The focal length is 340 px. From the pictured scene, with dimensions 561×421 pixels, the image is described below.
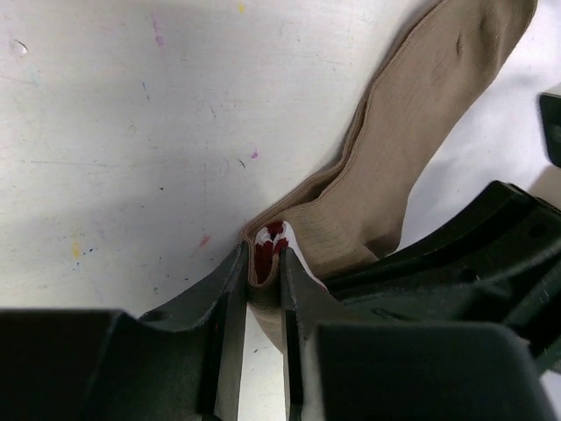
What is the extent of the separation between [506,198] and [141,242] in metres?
0.166

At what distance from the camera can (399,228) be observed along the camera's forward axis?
0.222 m

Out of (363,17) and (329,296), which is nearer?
(329,296)

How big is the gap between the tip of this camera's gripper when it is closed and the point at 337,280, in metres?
0.050

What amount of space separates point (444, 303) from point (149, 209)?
133mm

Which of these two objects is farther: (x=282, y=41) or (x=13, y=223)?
(x=282, y=41)

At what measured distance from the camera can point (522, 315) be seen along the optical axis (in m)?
0.144

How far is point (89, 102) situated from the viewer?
0.102m

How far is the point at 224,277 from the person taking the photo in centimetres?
10.3

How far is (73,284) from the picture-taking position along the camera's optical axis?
11.9cm

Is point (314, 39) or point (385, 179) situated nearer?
point (314, 39)

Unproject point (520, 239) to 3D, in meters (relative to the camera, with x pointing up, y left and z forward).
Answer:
(-0.012, -0.103, 0.145)

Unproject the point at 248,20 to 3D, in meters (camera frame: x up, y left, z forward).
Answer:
(0.069, 0.011, 0.122)

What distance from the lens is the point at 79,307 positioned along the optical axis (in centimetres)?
12.4

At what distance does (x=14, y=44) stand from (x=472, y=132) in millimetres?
262

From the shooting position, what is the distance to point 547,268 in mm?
136

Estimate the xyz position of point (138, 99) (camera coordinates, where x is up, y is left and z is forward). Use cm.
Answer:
(3.7, 4.5, 11.0)

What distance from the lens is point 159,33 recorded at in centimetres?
10.7

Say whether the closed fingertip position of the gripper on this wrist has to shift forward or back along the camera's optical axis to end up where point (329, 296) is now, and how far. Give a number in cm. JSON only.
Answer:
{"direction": "back", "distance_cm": 5.8}

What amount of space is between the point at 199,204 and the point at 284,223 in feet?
0.134

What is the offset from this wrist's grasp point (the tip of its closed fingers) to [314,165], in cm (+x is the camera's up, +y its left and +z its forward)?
(4.1, -2.3, 1.7)

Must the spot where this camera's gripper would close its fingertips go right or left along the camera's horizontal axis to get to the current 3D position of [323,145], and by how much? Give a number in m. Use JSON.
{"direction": "right", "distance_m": 0.027}

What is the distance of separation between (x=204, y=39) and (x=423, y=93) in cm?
13.2

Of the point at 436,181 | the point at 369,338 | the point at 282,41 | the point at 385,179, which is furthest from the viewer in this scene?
the point at 436,181

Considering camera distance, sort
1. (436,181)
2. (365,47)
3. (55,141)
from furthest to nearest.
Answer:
(436,181) > (365,47) > (55,141)

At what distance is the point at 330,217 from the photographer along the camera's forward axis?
17.7cm

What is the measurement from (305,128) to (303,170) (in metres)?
0.020
